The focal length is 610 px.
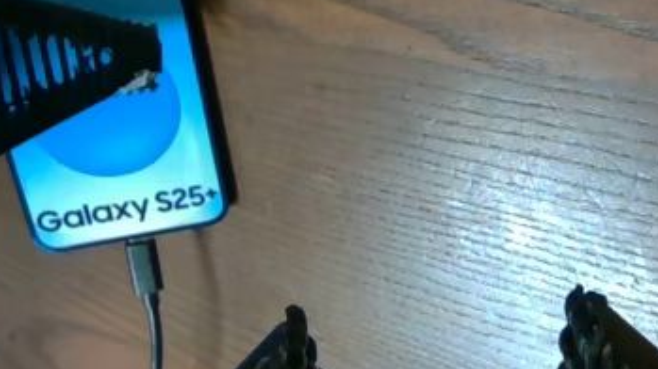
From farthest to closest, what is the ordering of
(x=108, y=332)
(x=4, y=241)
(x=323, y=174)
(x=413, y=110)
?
(x=4, y=241)
(x=108, y=332)
(x=323, y=174)
(x=413, y=110)

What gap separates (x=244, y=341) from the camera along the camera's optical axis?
301mm

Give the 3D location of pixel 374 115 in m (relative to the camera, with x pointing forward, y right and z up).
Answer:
(0.214, 0.016, 0.024)

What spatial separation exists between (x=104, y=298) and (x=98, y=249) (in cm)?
3.0

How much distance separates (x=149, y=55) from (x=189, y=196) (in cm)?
6.2

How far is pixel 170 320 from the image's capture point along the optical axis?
0.326 metres

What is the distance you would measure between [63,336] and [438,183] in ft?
0.916

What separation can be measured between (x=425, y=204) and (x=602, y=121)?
0.070 metres

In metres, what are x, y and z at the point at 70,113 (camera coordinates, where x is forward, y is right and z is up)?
(0.207, -0.081, 0.023)

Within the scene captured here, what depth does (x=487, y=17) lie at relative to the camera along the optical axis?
178mm

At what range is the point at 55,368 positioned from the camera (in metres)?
0.412

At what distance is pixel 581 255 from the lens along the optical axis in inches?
7.47

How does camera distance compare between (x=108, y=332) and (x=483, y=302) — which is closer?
(x=483, y=302)

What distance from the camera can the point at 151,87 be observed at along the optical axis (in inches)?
9.41

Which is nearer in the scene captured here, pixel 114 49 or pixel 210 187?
pixel 114 49

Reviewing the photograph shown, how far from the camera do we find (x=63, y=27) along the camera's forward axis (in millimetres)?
201

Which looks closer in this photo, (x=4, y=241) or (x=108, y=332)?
(x=108, y=332)

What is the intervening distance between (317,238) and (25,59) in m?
0.118

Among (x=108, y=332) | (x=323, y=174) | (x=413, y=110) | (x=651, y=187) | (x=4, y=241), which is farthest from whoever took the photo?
(x=4, y=241)

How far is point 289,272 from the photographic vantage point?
0.267 m

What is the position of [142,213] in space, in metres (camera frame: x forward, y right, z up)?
(0.259, -0.073, -0.011)

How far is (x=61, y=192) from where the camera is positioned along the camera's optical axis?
0.253 meters

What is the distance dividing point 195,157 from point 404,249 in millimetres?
90
